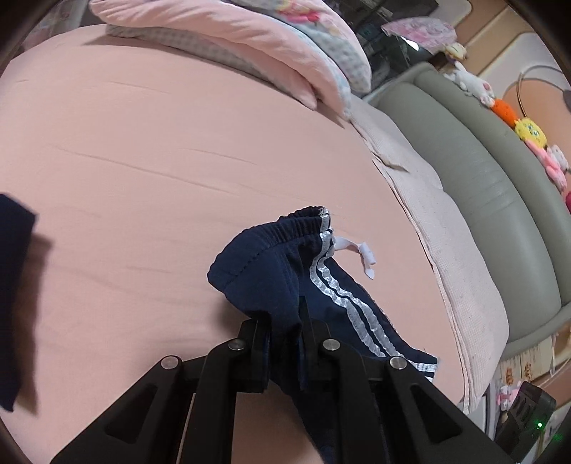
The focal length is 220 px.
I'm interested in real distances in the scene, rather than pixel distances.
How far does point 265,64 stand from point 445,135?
2.772 ft

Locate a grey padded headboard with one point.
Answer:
(482,171)

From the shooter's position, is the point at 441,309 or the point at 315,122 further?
the point at 315,122

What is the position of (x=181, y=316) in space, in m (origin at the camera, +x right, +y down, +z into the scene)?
(-0.069, 0.050, 0.137)

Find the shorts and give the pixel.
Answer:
(282,264)

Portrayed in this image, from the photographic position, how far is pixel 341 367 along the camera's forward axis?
0.068 metres

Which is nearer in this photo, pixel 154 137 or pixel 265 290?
pixel 265 290

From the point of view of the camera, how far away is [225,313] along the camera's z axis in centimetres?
15.6

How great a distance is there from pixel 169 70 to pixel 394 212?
22.66 inches

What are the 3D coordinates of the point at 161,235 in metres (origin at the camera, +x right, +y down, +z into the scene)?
(-0.095, -0.007, 0.159)

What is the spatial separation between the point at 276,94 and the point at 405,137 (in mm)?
685

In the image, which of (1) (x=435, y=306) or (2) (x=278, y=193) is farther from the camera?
(1) (x=435, y=306)

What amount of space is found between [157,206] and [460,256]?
2.065 ft

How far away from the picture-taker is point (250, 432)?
112mm

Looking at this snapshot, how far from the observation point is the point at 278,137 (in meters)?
0.340

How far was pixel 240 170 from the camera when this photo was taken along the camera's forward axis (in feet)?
0.813

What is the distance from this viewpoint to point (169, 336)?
0.413 ft

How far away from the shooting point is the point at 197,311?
14.5cm

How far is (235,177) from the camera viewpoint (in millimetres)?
236
